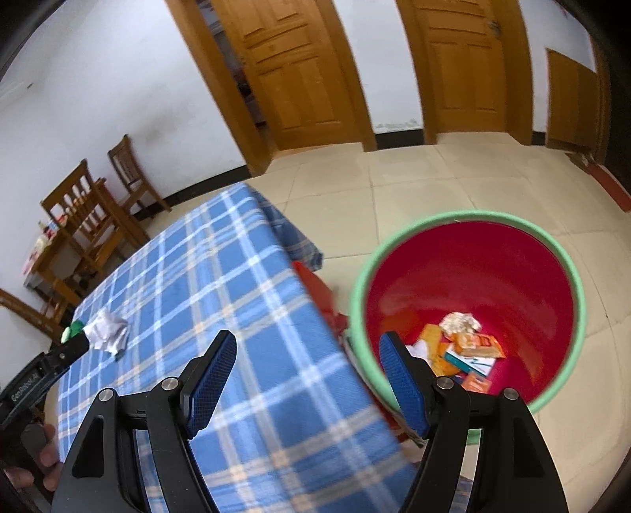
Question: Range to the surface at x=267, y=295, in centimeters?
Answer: 23.1 cm.

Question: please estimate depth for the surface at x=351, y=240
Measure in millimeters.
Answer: 1039 mm.

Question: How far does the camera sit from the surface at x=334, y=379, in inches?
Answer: 6.3 in.

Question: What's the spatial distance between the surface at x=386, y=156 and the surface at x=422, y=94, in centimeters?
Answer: 51.8 cm.

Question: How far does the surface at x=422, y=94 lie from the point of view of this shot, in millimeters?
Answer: 1135 mm.

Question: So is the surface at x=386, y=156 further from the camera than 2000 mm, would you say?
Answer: No.

